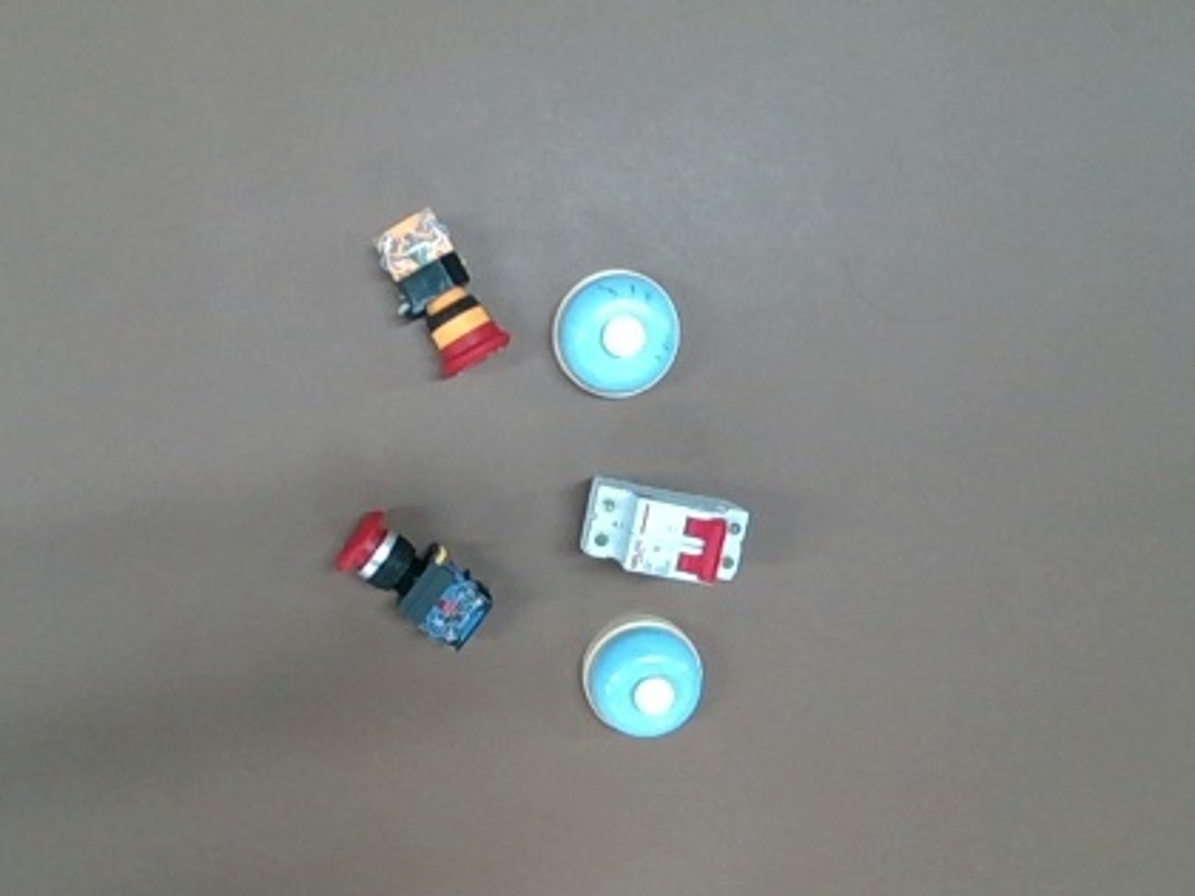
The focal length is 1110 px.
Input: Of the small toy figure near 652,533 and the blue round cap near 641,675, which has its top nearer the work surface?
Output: The blue round cap.
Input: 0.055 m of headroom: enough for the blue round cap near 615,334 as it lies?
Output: Yes.
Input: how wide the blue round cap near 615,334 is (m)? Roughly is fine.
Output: Around 0.06 m.
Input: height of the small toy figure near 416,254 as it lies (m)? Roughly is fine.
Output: Around 0.03 m.
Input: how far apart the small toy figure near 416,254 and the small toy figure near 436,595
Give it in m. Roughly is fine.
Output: Around 0.17 m.
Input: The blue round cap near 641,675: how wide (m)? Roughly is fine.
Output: Around 0.06 m.
